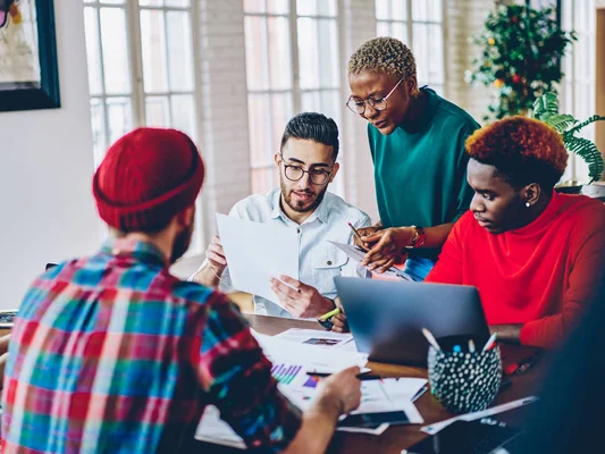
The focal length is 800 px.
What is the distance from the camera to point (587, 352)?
0.26 meters

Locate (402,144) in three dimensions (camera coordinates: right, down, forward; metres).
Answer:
(0.35, -0.29, 2.78)

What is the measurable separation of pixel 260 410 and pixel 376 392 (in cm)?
52

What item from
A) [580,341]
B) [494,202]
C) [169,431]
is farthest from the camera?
[494,202]

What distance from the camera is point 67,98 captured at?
4203 millimetres

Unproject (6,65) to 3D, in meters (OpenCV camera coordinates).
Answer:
(-1.44, -0.79, 3.90)

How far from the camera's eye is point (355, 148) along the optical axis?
6.57 metres

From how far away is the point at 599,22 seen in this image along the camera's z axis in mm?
7564

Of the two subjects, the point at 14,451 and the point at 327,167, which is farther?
the point at 327,167

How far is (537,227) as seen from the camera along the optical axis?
2.10 meters

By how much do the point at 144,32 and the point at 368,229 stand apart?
3149 mm

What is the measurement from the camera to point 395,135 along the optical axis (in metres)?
2.80

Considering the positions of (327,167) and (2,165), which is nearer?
(327,167)

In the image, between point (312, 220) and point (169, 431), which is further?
point (312, 220)

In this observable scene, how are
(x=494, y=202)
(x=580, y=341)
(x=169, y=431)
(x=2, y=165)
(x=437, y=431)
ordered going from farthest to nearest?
(x=2, y=165), (x=494, y=202), (x=437, y=431), (x=169, y=431), (x=580, y=341)

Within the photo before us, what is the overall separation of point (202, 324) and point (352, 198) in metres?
5.51

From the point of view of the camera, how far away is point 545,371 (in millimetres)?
285

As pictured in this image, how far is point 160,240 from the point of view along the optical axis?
1.24m

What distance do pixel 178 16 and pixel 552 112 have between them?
8.09ft

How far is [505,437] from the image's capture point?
1372mm

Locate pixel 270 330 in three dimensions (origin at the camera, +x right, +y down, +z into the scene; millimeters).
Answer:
(-85, 279, 2147)

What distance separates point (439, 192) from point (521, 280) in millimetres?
664

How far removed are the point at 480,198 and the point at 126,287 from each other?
1226 millimetres
